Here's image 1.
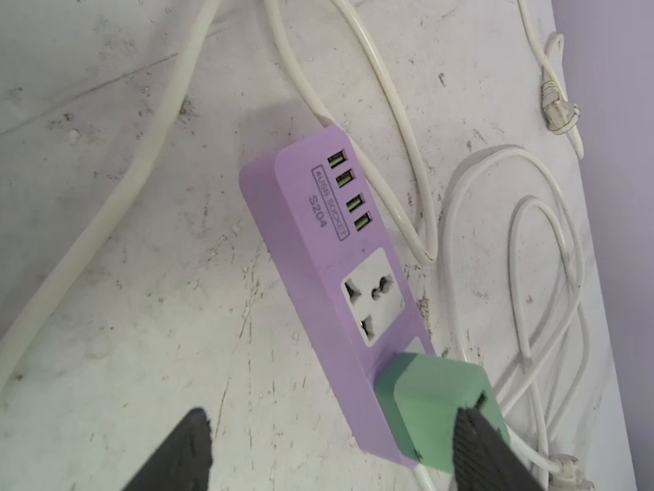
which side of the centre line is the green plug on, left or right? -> right
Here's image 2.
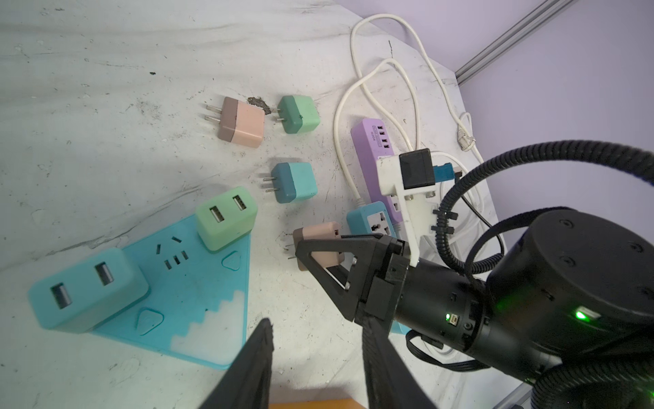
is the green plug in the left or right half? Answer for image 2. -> left
